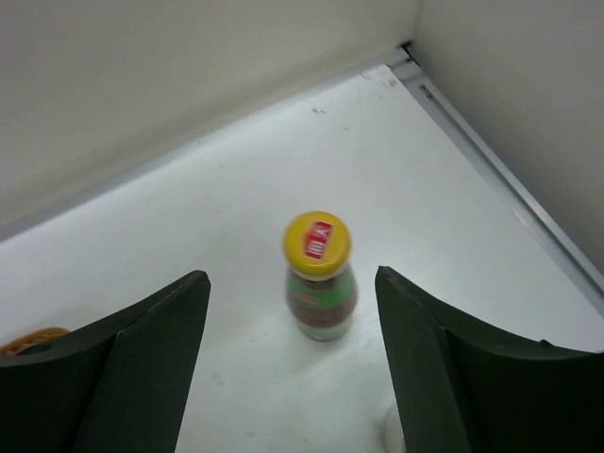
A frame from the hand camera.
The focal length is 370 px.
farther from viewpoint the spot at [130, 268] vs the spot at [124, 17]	The spot at [130, 268]
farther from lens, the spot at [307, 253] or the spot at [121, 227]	The spot at [121, 227]
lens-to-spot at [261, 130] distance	44.2 cm
